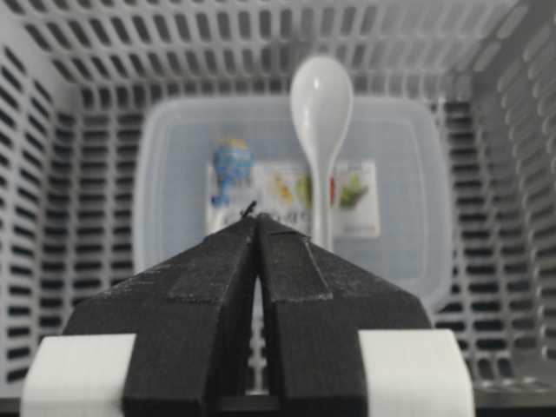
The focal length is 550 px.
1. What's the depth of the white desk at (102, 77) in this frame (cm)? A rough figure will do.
No white desk visible.
2. What is the Euclidean distance between the surface at (217, 193) and the surface at (121, 24) (cm)? A rough figure will do.
16
3. Give a pixel on any container, and its distance along the optical axis in cm.
(175, 148), 38 centimeters
4. What is the true 3D distance from the surface at (232, 171) to the surface at (503, 221) (cm)? A rough figure will do.
23
5. At which pixel can you see the spoon, and how far away, in cm?
(321, 104), 37 centimeters
